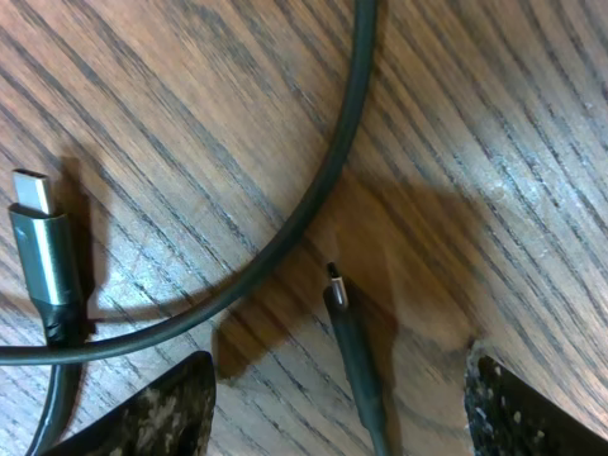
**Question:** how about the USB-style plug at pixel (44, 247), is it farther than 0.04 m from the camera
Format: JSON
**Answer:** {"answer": true}

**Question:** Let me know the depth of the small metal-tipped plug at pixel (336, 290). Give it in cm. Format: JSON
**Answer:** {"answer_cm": 8.9}

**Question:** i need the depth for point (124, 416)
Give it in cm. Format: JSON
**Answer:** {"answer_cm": 6.6}

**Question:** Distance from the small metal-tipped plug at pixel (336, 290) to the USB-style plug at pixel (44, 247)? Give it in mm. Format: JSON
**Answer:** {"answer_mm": 59}

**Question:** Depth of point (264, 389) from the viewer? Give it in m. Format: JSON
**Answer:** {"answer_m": 0.102}

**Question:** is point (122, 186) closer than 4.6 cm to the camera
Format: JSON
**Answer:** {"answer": false}

